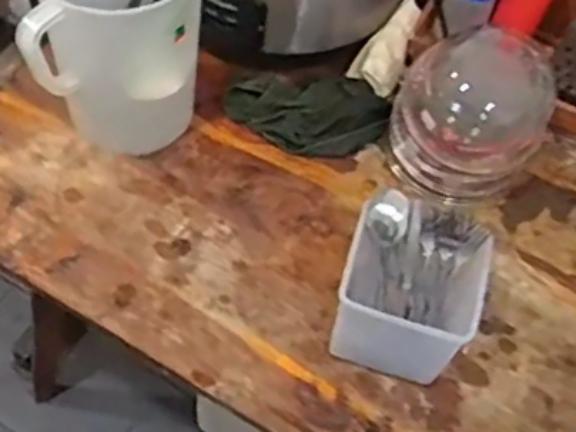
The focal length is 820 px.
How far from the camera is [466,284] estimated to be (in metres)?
0.894

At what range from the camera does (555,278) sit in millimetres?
1030

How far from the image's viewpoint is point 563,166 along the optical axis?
1116 mm

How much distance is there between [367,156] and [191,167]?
230 mm

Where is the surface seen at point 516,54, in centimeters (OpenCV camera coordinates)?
(25.8, -18.2, 95.2)

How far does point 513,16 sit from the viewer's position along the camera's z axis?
117.7 cm

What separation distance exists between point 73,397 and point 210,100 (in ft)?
2.633

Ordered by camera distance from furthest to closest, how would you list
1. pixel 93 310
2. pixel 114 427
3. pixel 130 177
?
pixel 114 427, pixel 130 177, pixel 93 310

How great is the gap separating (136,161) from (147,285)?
0.170 m

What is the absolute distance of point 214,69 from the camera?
1087mm

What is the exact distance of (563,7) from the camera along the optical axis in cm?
111.5

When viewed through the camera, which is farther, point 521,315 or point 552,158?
point 552,158

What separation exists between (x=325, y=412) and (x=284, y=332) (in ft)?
0.337

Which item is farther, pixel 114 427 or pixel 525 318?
pixel 114 427

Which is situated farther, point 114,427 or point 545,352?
point 114,427

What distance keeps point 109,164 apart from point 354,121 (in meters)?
0.325

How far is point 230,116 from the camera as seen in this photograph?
3.575 ft

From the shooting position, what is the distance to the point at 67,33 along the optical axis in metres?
0.918

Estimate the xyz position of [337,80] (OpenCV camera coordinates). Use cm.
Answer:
(6.4, -17.9, 109.4)

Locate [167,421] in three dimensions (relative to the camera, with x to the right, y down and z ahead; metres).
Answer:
(-0.232, 0.395, 1.572)

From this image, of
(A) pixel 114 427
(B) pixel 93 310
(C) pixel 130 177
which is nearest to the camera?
(B) pixel 93 310

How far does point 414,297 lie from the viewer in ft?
2.978

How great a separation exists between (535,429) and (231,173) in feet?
1.569
